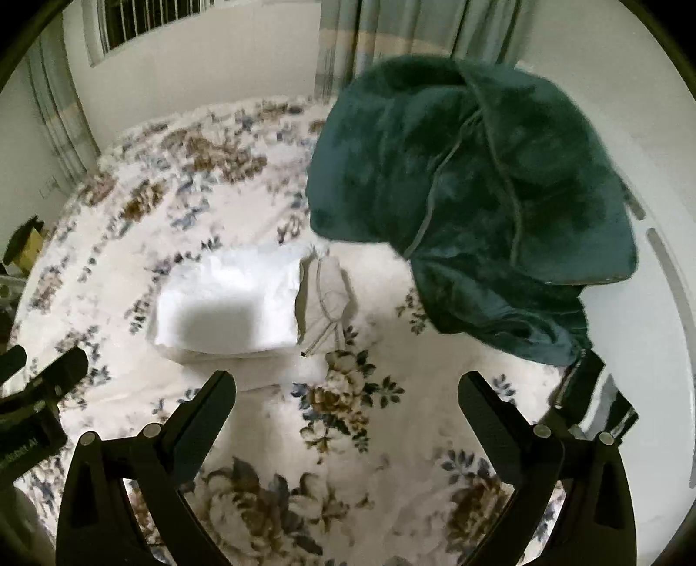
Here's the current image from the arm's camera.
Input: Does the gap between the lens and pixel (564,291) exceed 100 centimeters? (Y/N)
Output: N
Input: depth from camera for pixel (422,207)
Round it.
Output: 45 centimeters
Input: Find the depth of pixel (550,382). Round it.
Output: 40 centimeters
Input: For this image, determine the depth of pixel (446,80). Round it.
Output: 46 centimeters
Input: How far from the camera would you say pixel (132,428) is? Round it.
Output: 29 centimeters
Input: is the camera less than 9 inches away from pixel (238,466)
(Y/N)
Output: N
